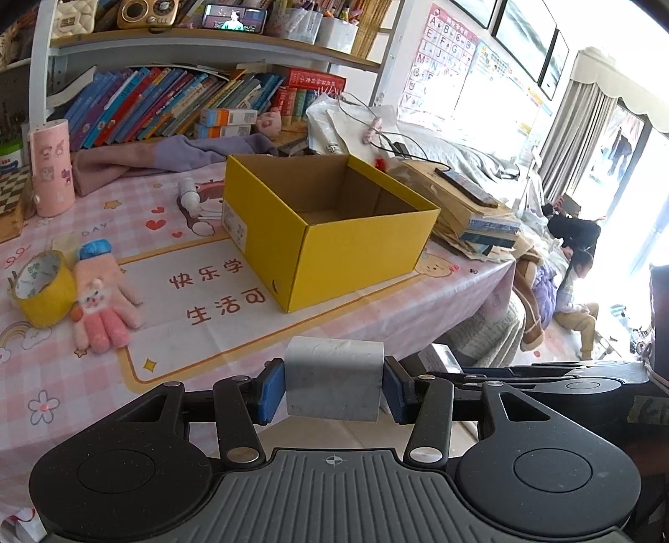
To place the glove near x=103, y=313 at the box near x=328, y=227, which direction across the image would it travel, left or right?
right
Is the box near x=328, y=227 too wide for gripper fingers that max out at 20 inches?
No.
Relative to where the box near x=328, y=227 is in the frame, is the glove near x=103, y=313 up or down?
down
